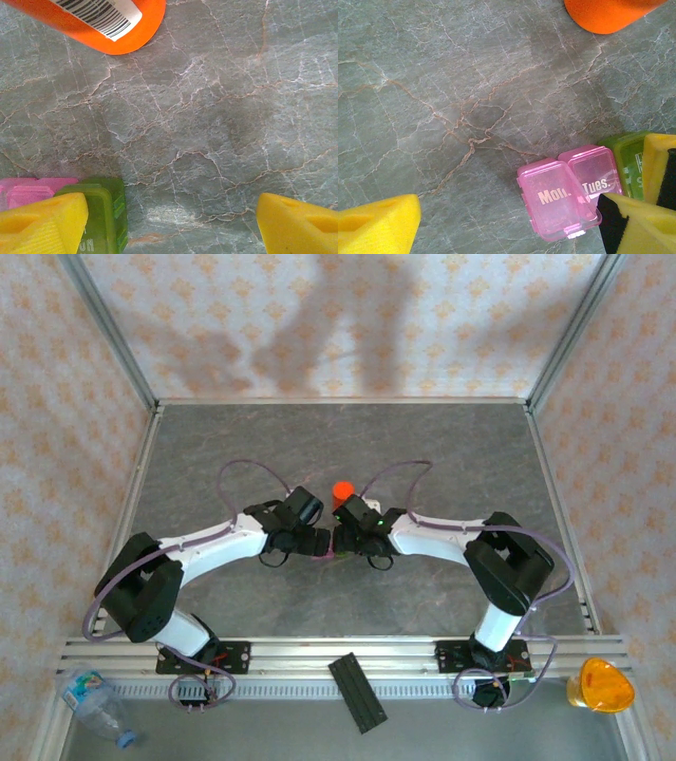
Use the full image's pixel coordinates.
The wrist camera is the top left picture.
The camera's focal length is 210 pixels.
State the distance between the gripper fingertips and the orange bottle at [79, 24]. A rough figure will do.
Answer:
3 in
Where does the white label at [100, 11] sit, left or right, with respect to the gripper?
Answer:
left
